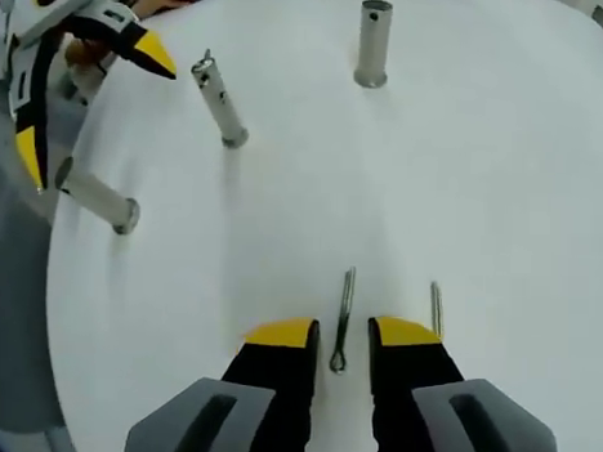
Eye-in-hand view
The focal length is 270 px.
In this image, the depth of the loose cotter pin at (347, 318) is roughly 13 cm.
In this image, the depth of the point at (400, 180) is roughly 15 cm.
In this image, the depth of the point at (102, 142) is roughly 20 cm.
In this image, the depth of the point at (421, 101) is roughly 17 cm.
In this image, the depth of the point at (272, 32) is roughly 22 cm.
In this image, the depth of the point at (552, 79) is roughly 17 cm.
